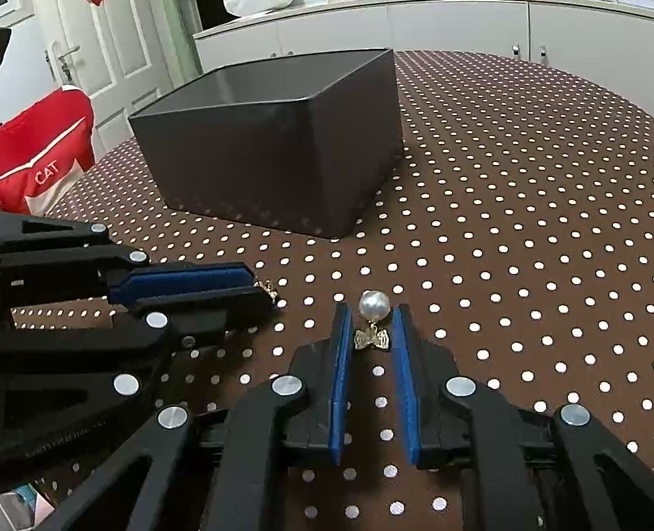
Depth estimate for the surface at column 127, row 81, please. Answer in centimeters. I'd estimate 168.8 centimeters.
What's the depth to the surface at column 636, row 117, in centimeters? 20.2 centimeters, roughly.
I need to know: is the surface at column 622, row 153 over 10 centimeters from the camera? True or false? True.
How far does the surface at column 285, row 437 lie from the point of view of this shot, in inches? Looks like 2.8 inches.
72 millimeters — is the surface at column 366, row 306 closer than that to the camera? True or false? False.
